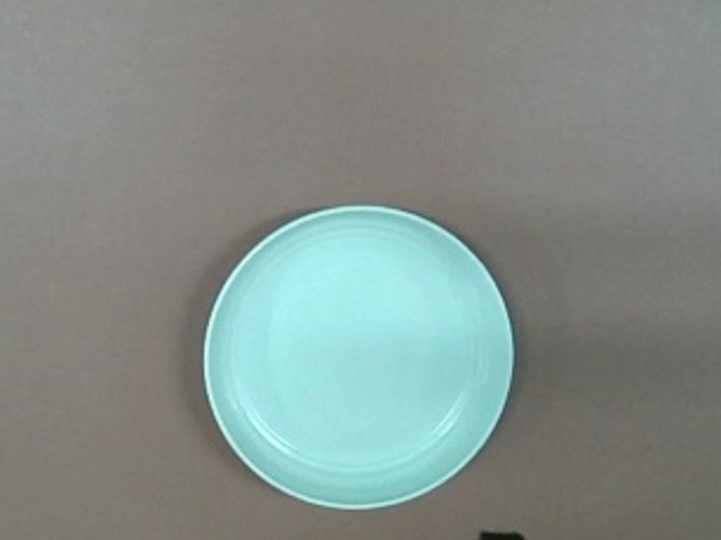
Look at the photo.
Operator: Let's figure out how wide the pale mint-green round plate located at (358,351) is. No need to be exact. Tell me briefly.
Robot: About 20cm.
